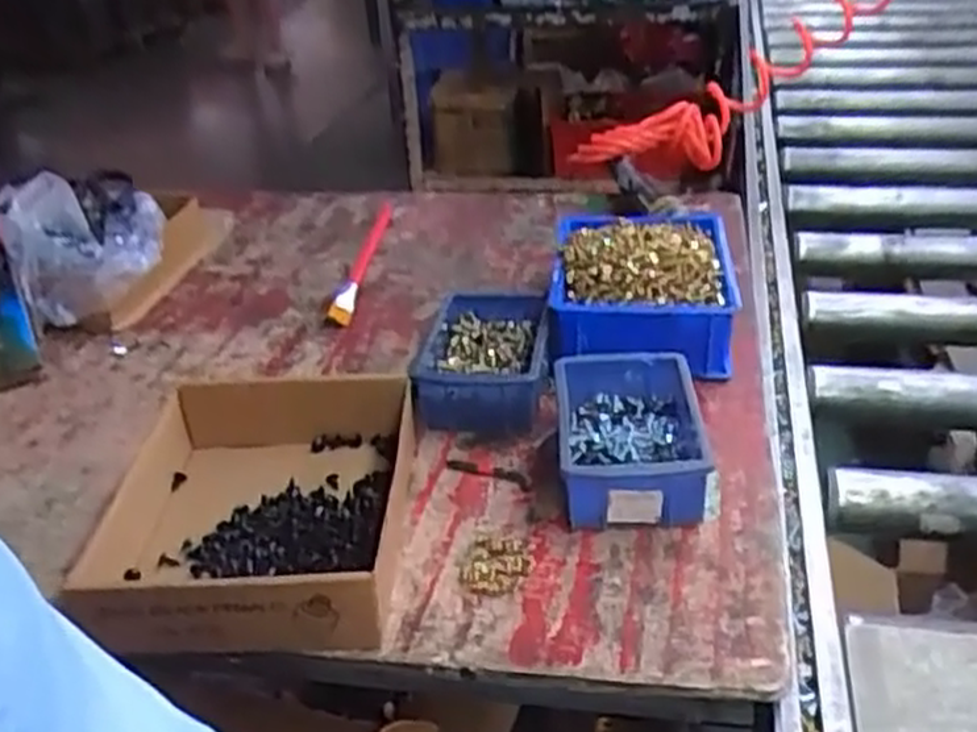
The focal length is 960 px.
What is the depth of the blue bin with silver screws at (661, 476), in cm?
66.2
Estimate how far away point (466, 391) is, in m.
0.750
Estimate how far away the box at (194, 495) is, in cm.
62.2
